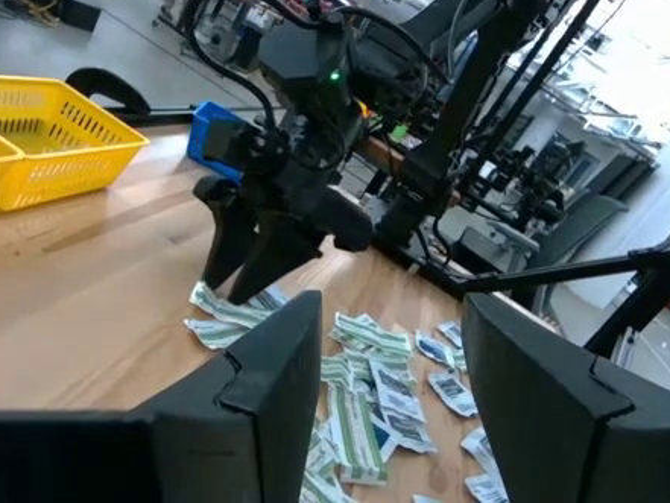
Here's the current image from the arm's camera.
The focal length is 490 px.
Suppose the robot spins its wrist half a turn around the camera's viewing axis. Would the pale green-striped strip packet @ [353, 432] then appear left or right of the white packet @ [455, 394]?
[a] left [b] right
Answer:
b
Suppose the pale green-striped strip packet @ [353, 432] leans over sideways onto the white packet @ [455, 394]. Which side of the pale green-striped strip packet @ [353, 432] should be propped, left or right, camera's view?
[a] right [b] left
Answer:
a
